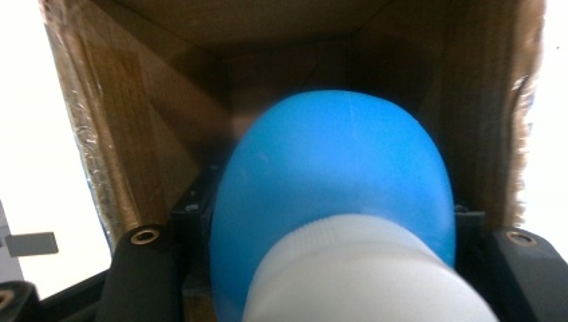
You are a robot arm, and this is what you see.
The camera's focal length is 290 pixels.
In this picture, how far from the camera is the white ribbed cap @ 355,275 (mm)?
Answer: About 47 millimeters.
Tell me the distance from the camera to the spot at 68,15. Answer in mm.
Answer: About 64 millimeters.
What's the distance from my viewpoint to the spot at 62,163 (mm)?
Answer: About 252 millimeters.
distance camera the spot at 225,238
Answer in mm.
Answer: About 73 millimeters.
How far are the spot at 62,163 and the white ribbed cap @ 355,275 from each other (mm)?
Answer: About 290 millimeters.
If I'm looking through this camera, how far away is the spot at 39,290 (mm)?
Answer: About 281 millimeters.
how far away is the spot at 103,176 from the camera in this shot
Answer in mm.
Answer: About 74 millimeters.
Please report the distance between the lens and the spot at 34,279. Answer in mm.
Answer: About 279 millimeters.
